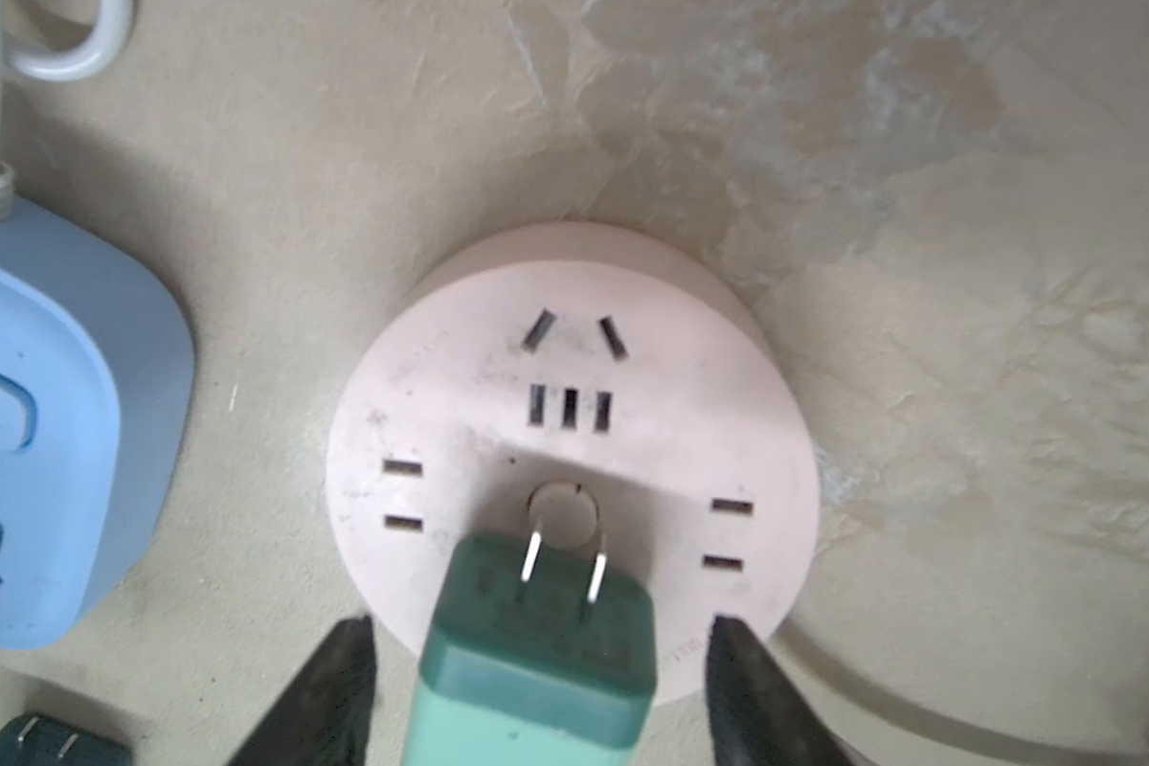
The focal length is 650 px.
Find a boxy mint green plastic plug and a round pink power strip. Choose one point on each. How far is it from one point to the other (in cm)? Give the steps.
Boxy mint green plastic plug: pixel (541, 670), depth ≈ 11.3 cm
Round pink power strip: pixel (573, 359), depth ≈ 12.1 cm
Gap in the image plane ≈ 5.0 cm
Depth gap = 12.1 − 11.3 = 0.8 cm
Straight-line distance = √(gap in the image plane² + depth gap²) = √(5.0² + 0.8²) = 5.1 cm
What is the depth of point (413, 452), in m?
0.131
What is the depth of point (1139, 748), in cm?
16.8
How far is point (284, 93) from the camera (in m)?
0.140
